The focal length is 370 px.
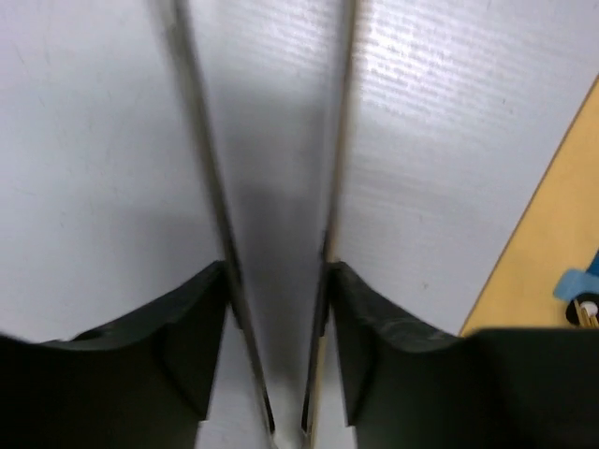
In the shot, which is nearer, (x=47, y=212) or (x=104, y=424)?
(x=104, y=424)

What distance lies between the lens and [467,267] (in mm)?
149

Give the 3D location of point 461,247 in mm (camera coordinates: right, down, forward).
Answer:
(68, 8, 146)

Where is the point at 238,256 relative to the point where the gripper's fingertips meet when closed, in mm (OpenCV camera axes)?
(-17, -5, 0)

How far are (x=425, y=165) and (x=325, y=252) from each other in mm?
50

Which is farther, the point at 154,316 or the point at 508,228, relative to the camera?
the point at 508,228

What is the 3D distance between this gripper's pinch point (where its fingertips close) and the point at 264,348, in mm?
41

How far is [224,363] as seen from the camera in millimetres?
168

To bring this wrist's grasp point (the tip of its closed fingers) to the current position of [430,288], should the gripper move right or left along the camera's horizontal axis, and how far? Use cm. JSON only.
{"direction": "right", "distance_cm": 6.3}

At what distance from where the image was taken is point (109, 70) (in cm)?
12.6

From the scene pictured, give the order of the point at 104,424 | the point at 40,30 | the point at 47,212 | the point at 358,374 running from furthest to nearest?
the point at 47,212, the point at 40,30, the point at 358,374, the point at 104,424

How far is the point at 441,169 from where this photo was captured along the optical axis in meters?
0.136

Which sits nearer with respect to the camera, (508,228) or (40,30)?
(40,30)

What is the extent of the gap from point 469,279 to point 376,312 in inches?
3.15

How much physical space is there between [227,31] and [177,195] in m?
0.061

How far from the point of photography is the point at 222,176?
13.8 centimetres

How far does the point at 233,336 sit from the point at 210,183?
6.9 cm

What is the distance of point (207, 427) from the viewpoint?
181mm

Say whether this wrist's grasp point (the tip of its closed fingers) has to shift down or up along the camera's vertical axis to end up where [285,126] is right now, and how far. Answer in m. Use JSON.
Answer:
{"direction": "up", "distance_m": 0.053}

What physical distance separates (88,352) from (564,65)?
15.9 cm

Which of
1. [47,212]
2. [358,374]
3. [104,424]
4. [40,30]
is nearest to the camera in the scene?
[104,424]

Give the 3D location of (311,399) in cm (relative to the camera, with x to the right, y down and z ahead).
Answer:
(0.9, 8.2, 17.4)

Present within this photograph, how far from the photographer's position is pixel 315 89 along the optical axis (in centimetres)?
12.7

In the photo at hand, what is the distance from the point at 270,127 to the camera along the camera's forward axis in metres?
0.132

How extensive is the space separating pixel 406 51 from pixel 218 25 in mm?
63

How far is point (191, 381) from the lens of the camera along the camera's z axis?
9.8 cm

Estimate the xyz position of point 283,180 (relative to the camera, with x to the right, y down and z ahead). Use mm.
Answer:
(-3, -18, 138)
